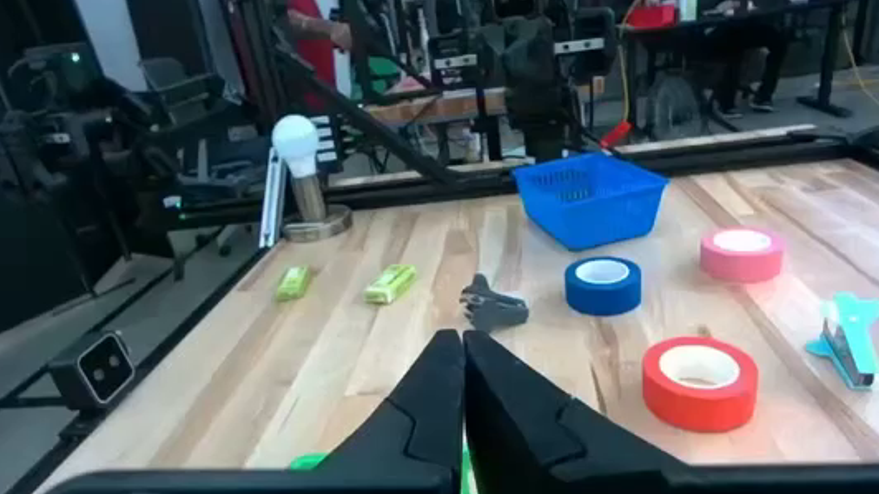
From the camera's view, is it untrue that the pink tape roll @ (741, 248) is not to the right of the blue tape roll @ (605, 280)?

yes

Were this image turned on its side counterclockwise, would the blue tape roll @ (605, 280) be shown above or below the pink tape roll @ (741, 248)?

below

